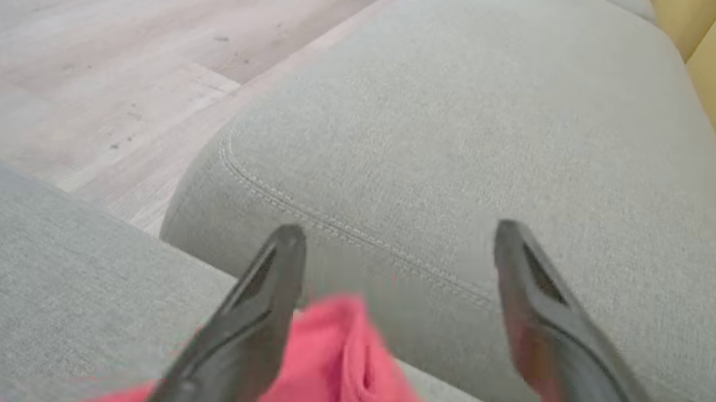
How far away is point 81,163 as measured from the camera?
0.81 m

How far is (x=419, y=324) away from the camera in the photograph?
0.36m

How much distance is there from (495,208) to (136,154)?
2.193ft

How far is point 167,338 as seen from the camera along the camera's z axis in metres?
0.23

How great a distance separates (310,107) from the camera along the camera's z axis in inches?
17.69

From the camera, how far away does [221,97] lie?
1053mm

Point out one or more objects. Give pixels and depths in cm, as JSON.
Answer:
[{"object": "sofa", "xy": [557, 125], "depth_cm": 51.2}]

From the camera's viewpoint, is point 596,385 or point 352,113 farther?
point 352,113

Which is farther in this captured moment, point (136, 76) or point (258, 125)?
point (136, 76)

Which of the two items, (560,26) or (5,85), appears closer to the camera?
(560,26)

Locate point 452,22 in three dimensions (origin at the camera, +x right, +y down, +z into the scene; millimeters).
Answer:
(129, -246, 684)

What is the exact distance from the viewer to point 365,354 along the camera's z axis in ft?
0.87

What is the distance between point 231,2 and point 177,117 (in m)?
0.59

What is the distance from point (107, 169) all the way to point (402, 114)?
0.56 m

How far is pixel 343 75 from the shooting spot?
507 mm

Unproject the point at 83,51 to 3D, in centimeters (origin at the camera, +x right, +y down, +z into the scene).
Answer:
(-54.7, -29.9, 104.0)

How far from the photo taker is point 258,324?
0.278 feet

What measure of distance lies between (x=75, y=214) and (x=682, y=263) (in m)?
0.45
